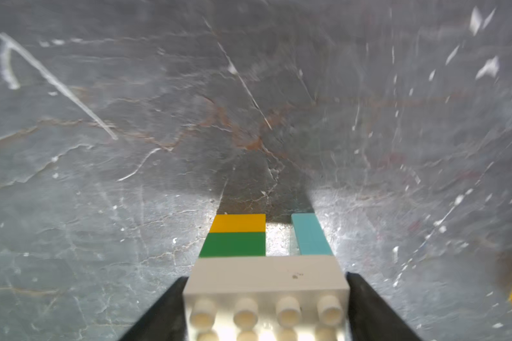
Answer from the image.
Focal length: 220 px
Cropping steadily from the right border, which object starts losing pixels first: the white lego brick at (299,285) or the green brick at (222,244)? the white lego brick
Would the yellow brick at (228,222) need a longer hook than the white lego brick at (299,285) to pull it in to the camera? yes
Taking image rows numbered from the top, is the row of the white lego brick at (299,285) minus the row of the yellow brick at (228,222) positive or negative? positive
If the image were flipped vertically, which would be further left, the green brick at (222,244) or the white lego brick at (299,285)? the green brick
